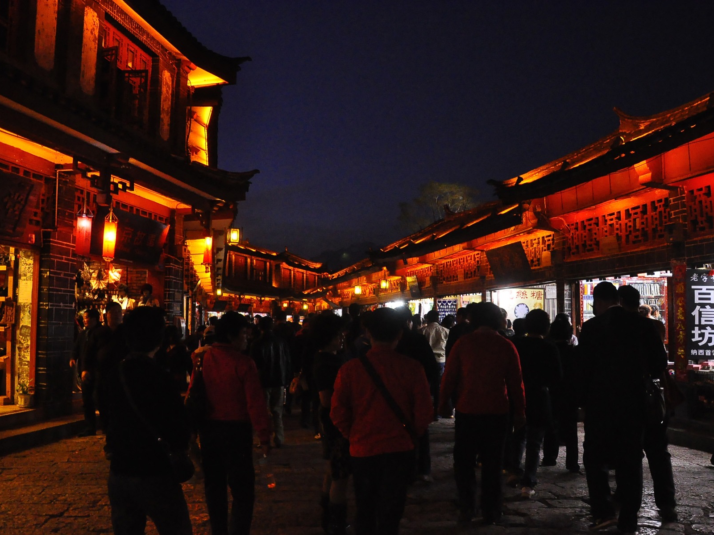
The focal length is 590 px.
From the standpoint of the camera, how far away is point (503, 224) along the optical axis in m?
14.8

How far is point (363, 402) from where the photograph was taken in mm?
4052

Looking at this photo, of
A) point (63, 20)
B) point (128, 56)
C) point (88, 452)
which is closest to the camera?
point (88, 452)

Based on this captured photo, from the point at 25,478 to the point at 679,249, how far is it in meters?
10.9

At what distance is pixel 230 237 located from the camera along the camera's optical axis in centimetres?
2076

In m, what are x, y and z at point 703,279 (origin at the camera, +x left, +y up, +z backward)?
(-5.95, -0.20, -10.13)

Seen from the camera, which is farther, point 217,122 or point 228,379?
point 217,122

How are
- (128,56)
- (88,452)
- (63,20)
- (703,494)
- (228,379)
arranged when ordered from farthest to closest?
(128,56), (63,20), (88,452), (703,494), (228,379)

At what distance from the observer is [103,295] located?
45.8 feet

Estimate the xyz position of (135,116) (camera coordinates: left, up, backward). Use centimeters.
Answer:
(522, 356, -1370)

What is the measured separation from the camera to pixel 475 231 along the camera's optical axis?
642 inches

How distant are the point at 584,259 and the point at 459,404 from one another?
8.59 m

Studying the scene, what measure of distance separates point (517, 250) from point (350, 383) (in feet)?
40.4

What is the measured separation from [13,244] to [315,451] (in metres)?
6.60

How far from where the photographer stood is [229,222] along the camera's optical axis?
16.9 metres

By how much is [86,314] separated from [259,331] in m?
3.39

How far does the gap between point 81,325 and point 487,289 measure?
1127 centimetres

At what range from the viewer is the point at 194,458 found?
20.2 ft

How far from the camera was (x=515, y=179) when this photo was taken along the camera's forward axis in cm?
1803

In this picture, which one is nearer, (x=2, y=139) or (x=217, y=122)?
(x=2, y=139)

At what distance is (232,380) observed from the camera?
4.56 metres

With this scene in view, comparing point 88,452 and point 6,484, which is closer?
point 6,484

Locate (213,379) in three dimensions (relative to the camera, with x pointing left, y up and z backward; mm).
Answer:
(1131, -885, -4596)
